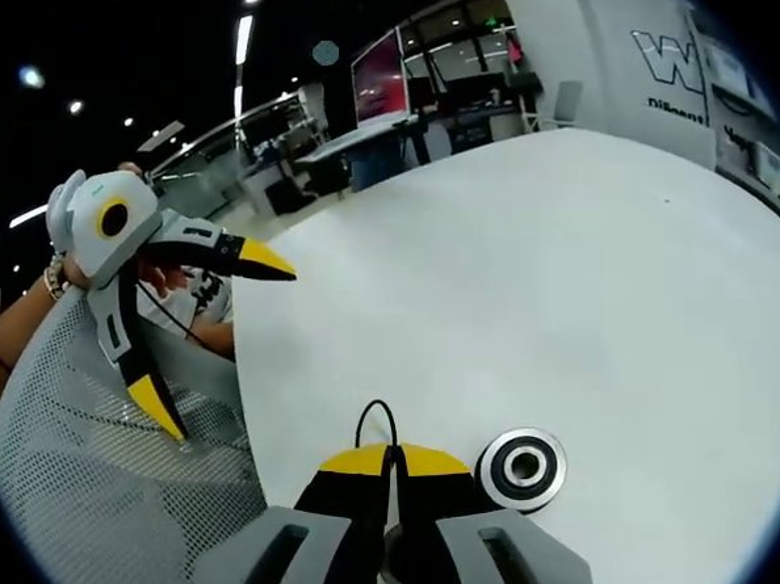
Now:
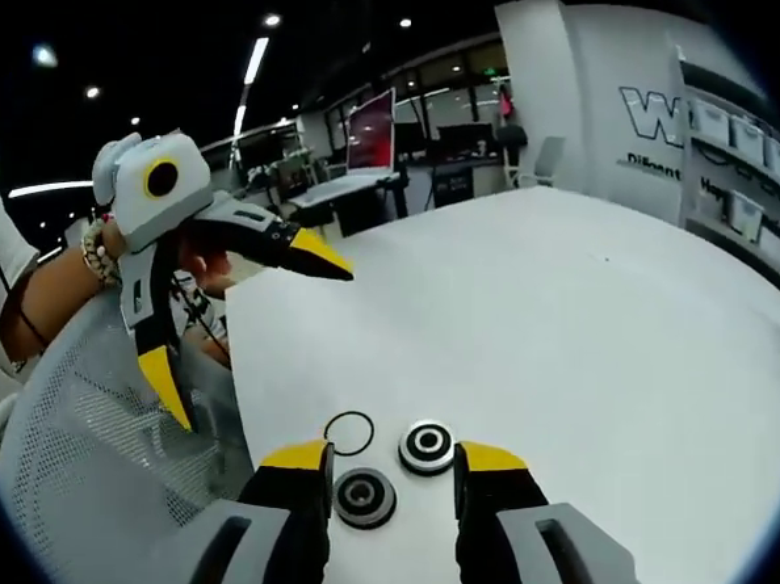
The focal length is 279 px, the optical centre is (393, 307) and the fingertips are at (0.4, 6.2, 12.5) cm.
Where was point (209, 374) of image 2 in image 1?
[206, 370]
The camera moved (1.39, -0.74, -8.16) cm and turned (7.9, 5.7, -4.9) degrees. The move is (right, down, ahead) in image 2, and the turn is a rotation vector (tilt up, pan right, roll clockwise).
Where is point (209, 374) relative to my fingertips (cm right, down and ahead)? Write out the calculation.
In image 1: (206, 370)
Lens distortion: large, but it mostly cancels out here
Without the rotation = (206, 370) rotated by (-7.9, -5.7, 4.9) degrees = (147, 399)
Disparity in x = 147 - 209 = -62 px
Pixels from centre = 147 - 393 = -246 px
Depth = (focal length * move right - pixels from centre * move ahead) / disparity = (279 * 1.39 - (-246) * (-8.16)) / (-62) = (387.81 - 2007.36) / (-62) = -1619.55 / (-62) = 26.1 cm
Right of the camera: about -21.0 cm
Down from the camera: about 7.6 cm
From the fingertips = (right, down, depth) - fingertips = (-21.0, 7.6, 26.1) - (0.4, 6.2, 12.5) = (-21.4, 1.4, 13.6) cm
Is that point where the fingertips would close? no
